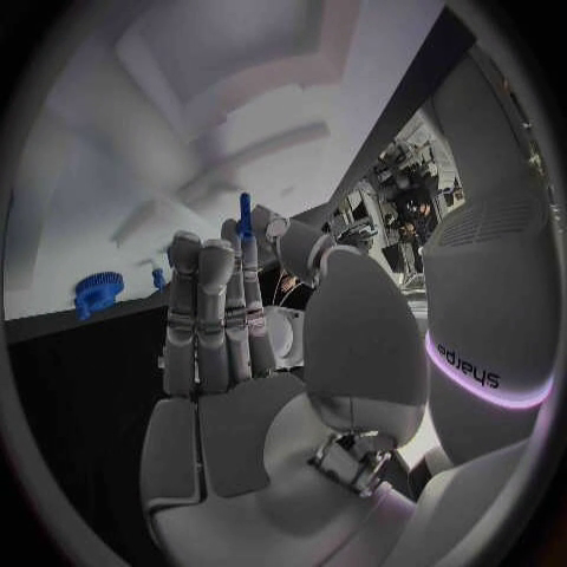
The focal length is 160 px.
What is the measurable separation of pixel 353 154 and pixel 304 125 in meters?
0.08

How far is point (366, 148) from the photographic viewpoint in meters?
0.14

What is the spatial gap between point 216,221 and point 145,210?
0.232 feet

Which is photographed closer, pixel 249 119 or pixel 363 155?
pixel 249 119

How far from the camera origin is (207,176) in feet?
0.29

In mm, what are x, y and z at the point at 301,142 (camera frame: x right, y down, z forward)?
(15, -76, 91)

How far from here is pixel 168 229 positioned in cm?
11.5

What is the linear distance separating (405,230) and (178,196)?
291.7 centimetres

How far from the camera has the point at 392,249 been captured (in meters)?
3.00

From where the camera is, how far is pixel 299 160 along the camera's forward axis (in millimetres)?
110

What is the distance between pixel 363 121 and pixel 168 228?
0.17 metres

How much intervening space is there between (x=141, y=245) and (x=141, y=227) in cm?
2.7

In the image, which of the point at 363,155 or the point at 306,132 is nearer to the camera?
the point at 306,132

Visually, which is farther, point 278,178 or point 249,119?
point 278,178

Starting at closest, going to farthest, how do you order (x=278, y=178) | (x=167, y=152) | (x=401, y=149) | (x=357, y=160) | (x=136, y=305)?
(x=167, y=152) < (x=278, y=178) < (x=357, y=160) < (x=136, y=305) < (x=401, y=149)

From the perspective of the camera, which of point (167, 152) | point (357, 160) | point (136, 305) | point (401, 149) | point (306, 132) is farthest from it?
point (401, 149)

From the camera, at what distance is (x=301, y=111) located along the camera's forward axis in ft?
0.23

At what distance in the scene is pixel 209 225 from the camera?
0.14m

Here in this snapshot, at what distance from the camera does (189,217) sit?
119 millimetres

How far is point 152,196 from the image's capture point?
0.08m

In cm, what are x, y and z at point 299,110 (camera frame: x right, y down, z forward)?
(1.1, -7.7, 6.9)

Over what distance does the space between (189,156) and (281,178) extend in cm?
7.9

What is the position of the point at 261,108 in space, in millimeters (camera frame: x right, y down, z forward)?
(-9, -70, 61)
